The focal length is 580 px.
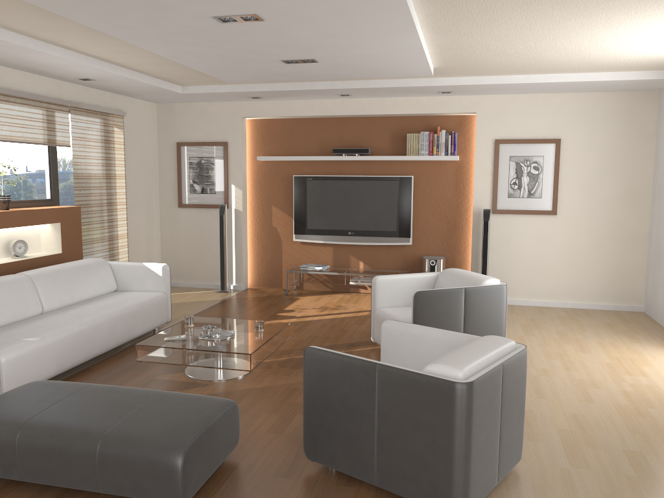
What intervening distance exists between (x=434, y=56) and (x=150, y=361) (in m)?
3.48

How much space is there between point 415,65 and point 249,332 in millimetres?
2720

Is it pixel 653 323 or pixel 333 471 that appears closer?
pixel 333 471

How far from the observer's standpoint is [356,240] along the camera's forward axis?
7.57m

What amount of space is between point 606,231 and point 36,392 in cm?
606

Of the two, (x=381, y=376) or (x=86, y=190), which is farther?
(x=86, y=190)

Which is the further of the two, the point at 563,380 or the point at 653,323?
the point at 653,323

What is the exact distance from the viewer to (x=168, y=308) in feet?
18.9

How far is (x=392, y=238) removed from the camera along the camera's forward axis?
745 centimetres

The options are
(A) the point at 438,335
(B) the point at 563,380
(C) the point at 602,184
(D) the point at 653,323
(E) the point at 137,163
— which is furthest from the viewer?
(E) the point at 137,163

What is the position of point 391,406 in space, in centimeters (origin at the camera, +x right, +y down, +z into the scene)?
(28, 73, 264)

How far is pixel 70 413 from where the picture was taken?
285cm

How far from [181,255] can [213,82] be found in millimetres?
2574

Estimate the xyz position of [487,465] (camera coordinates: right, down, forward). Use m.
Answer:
(0.71, 0.99, 2.64)

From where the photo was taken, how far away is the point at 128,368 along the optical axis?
4577 mm

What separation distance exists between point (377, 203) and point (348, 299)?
130 centimetres

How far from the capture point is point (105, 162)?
674 centimetres

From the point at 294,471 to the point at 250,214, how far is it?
5311 mm

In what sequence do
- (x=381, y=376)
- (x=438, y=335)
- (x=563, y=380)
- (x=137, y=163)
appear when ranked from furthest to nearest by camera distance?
(x=137, y=163) → (x=563, y=380) → (x=438, y=335) → (x=381, y=376)

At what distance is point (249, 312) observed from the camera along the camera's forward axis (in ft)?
21.3

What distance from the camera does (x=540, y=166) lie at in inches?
266

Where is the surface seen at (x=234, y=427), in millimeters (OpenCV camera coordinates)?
(-521, 954, 3071)

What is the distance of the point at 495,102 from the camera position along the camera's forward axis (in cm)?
681
